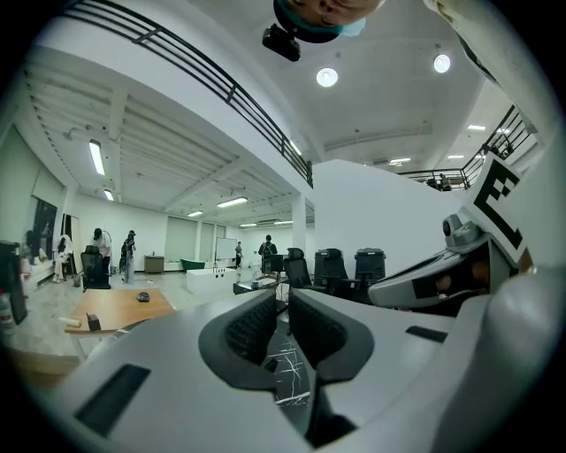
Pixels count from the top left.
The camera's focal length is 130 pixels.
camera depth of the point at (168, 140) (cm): 110.7
